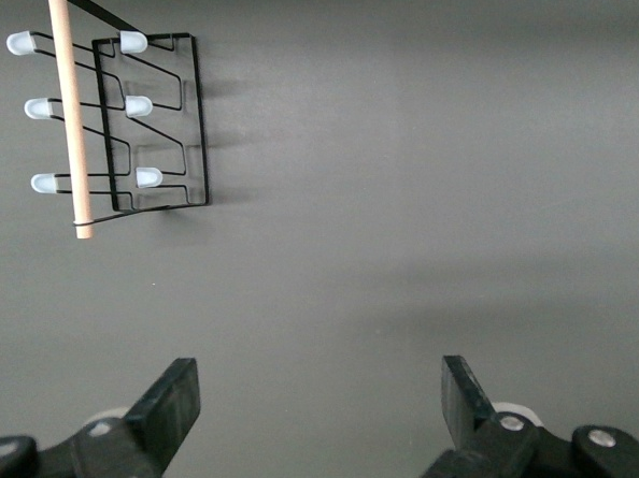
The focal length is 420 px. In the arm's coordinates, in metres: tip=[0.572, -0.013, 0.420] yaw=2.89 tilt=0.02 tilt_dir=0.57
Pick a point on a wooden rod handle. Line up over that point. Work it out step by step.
Wooden rod handle: pixel (77, 185)
Going straight down, the gripper lands at: (344, 240)
Offset right in the picture: about -0.254 m
Offset up in the picture: about 0.083 m
Picture right, in the arm's axes = (cos(yaw), sin(yaw)) = (cos(2.89), sin(2.89)) = (-0.969, 0.249)
Picture up, in the arm's axes = (-sin(yaw), cos(yaw)) = (-0.249, -0.969)
Move = offset right * picture right + offset up * picture up = -0.254 * (-0.969, 0.249) + 0.083 * (-0.249, -0.969) = (0.225, -0.144) m
Target = tip + move = (0.572, -0.013) + (0.225, -0.144) = (0.797, -0.157) m
Distance to move = sqrt(0.225^2 + (-0.144)^2) = 0.267 m
Lined up to begin with (within 0.02 m)? 0.267 >= 0.02, so no
